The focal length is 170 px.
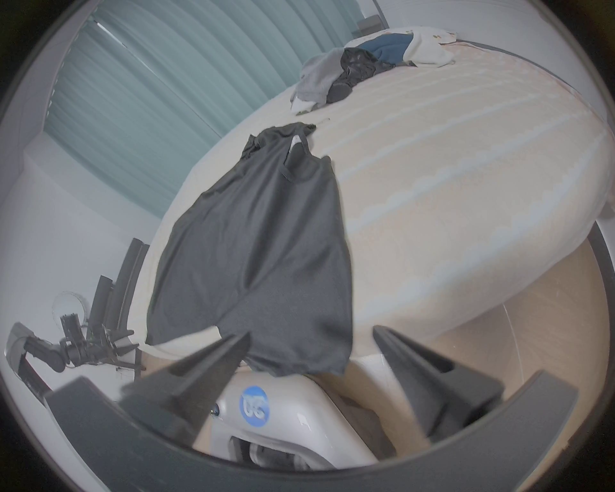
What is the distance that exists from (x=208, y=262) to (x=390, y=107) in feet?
1.366

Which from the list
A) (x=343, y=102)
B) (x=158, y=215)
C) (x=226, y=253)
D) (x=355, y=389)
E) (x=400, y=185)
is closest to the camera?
(x=355, y=389)

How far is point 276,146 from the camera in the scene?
0.323m

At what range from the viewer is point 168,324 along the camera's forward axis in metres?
0.256

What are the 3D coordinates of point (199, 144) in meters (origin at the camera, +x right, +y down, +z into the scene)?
(-1.116, -1.056, 1.354)

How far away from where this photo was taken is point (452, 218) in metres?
0.108

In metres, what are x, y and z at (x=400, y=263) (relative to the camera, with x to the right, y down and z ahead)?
(0.075, 0.013, 0.120)

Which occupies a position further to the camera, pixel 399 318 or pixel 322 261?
pixel 322 261

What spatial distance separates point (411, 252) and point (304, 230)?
0.354 feet

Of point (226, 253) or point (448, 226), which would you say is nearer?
point (448, 226)

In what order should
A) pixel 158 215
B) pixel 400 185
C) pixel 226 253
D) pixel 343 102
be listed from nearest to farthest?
pixel 400 185 → pixel 226 253 → pixel 343 102 → pixel 158 215

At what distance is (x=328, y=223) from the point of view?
0.166 m

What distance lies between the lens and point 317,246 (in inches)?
6.26

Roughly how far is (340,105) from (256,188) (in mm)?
278

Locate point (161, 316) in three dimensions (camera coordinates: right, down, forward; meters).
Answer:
(-0.333, 0.159, 0.286)

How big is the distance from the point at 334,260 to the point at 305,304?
4.6 cm

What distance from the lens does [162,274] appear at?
0.377 metres

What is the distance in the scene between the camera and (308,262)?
6.11 inches

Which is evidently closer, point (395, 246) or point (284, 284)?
point (395, 246)

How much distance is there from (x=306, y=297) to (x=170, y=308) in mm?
329

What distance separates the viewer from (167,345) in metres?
0.261

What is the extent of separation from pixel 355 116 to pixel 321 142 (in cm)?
8.8

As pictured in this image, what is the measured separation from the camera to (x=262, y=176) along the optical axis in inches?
11.73
